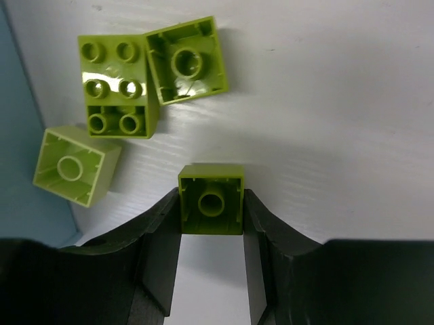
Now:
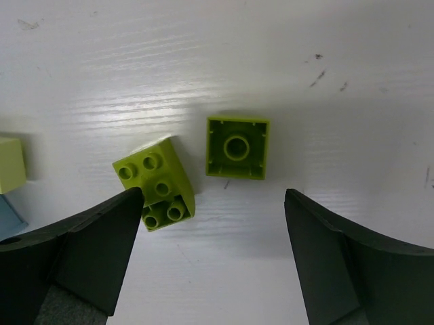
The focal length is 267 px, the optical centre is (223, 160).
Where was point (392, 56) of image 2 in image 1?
out of view
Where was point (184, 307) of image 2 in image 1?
out of view
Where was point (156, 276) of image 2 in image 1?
out of view
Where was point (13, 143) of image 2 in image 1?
[117, 151]
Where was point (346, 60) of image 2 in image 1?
out of view
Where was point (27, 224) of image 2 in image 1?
[82, 234]
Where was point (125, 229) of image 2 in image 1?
on the gripper
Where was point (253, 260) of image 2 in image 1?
out of view
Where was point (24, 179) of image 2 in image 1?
[107, 190]
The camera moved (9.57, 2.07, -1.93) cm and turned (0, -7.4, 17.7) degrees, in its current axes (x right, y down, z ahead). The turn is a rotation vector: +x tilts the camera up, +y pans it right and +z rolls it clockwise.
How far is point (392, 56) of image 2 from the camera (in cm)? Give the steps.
In image 1: out of view, so can't triangulate
Depth ~ 13.7 cm
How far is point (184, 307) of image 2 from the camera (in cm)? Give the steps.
In image 1: out of view, so can't triangulate
Depth ~ 19.8 cm
